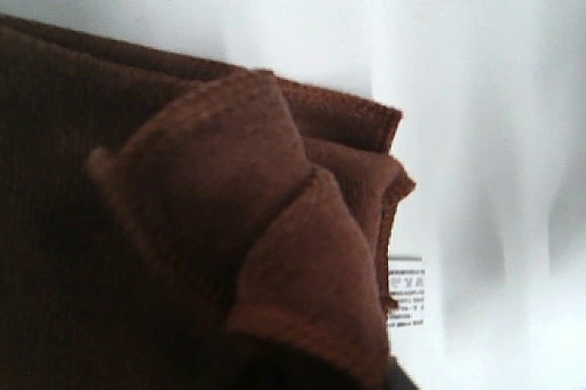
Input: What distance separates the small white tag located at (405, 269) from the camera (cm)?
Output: Looks like 20.3 cm.
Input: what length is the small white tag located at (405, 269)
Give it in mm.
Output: It comes to about 26 mm.
